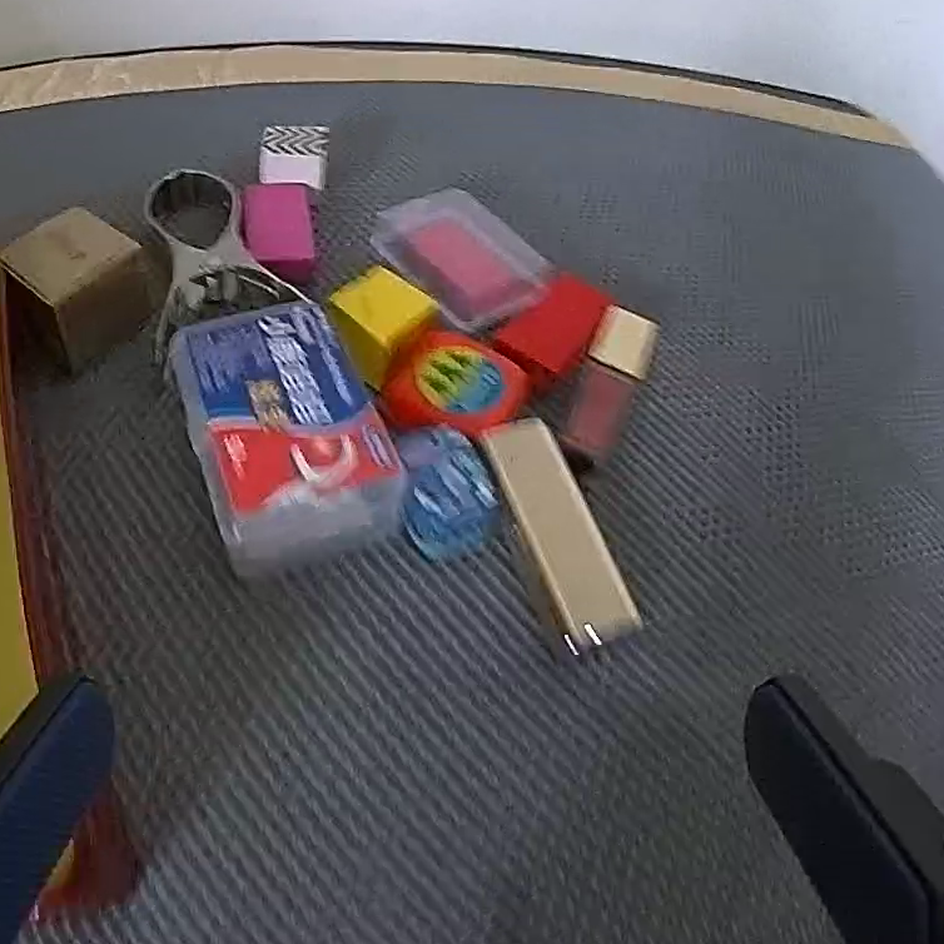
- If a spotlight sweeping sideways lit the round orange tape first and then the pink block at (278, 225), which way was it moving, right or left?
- Left.
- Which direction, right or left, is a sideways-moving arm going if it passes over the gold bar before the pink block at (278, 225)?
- Left.
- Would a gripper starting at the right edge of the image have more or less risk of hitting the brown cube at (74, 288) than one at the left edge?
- Less.
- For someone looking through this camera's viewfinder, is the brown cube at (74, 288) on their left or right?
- Left.
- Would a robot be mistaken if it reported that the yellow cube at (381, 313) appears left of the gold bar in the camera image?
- No.
